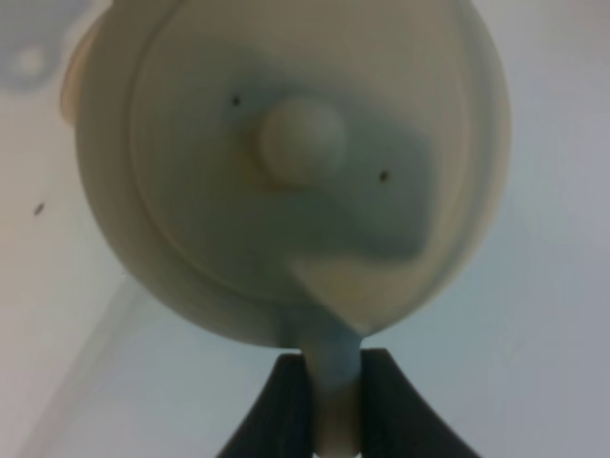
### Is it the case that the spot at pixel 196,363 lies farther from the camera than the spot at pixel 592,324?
yes

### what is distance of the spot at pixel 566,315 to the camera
454 millimeters

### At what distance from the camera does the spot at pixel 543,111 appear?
398 millimeters

